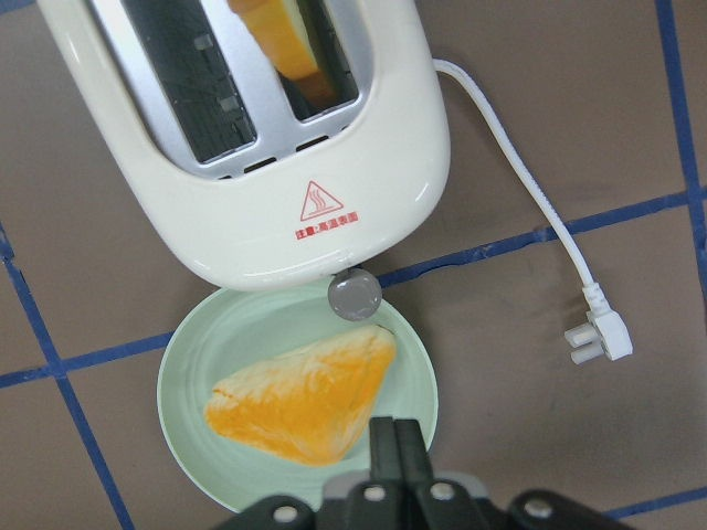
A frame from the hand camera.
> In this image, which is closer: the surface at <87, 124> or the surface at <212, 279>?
The surface at <212, 279>.
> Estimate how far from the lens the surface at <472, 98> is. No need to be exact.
33 centimeters.
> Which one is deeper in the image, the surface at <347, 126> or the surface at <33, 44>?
The surface at <33, 44>.
